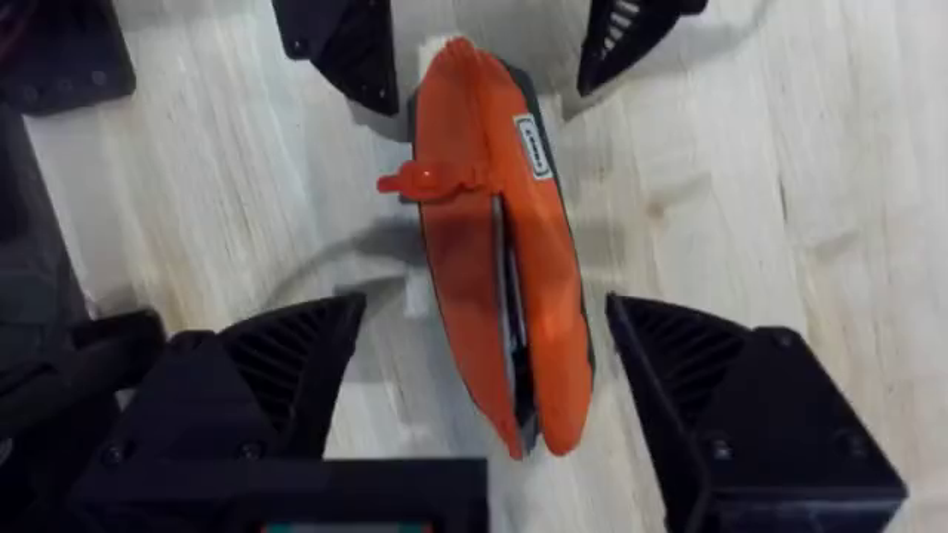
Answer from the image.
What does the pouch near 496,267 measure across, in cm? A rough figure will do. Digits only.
8
